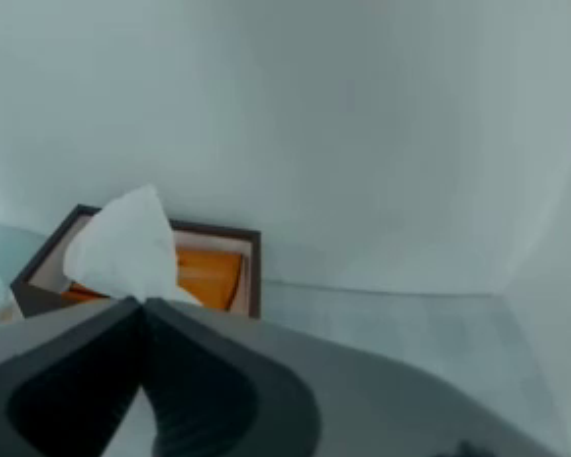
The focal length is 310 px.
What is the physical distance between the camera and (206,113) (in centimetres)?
26.0

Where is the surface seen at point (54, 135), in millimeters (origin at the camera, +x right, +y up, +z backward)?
(-240, 91, -253)

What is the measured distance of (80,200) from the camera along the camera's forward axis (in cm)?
30.6

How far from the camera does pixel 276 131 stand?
0.911ft

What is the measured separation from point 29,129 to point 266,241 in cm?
29.7

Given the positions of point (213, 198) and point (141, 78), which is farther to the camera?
point (213, 198)

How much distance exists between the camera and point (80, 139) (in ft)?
0.851

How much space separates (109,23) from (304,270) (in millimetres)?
332

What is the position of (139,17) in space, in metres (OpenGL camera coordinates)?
(-0.111, 0.177, -0.199)

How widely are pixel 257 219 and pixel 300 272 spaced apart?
0.088m

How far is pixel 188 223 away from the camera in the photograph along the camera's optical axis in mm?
302

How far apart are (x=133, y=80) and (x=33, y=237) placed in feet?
0.896

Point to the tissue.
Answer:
(127, 243)

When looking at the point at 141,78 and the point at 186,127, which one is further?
the point at 186,127

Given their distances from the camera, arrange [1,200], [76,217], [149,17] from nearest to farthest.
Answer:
[149,17], [76,217], [1,200]

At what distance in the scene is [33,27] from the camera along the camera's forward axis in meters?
0.181

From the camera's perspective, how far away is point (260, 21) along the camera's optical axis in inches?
8.61

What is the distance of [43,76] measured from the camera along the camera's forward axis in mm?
213
